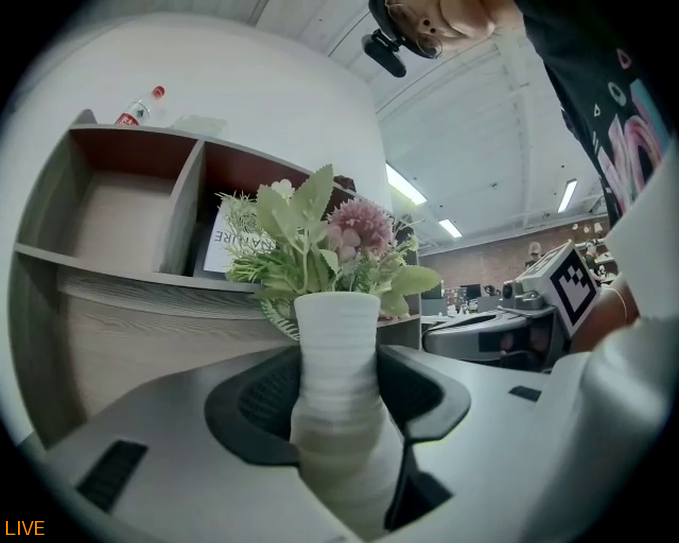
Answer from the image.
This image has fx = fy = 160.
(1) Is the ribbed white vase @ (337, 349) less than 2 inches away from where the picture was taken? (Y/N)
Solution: N.
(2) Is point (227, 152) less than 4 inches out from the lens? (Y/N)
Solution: N.
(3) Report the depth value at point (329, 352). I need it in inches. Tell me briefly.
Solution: From the viewpoint of this photo, point (329, 352) is 3.1 inches away.
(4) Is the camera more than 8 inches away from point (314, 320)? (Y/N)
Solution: N.
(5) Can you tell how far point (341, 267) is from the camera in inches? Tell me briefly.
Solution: The estimated depth of point (341, 267) from the camera is 3.8 inches.
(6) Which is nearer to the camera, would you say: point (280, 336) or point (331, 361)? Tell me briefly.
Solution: Out of point (280, 336) and point (331, 361), closest to the camera is point (331, 361).
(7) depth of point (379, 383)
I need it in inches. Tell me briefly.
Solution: Point (379, 383) sits 3.2 inches from the camera.
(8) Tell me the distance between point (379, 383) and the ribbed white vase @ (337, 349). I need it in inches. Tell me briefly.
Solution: The vector from point (379, 383) to the ribbed white vase @ (337, 349) has a length of 1.4 inches.
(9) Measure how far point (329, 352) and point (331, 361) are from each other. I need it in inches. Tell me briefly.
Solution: The segment joining point (329, 352) and point (331, 361) has a length of 0.2 inches.
